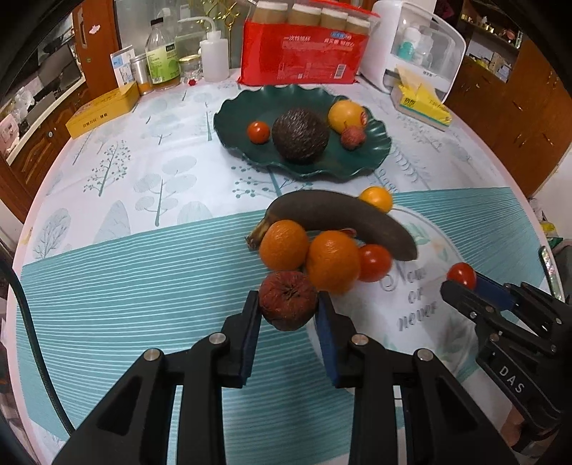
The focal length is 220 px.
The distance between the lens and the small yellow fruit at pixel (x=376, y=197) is 0.19 metres.
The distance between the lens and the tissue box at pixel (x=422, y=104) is 0.33 metres.
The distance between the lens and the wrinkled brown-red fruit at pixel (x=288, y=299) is 0.10 metres.
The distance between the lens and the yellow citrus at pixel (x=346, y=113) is 0.25 metres.
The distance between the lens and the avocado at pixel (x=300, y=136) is 0.20 metres.
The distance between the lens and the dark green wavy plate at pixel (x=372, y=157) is 0.24 metres.
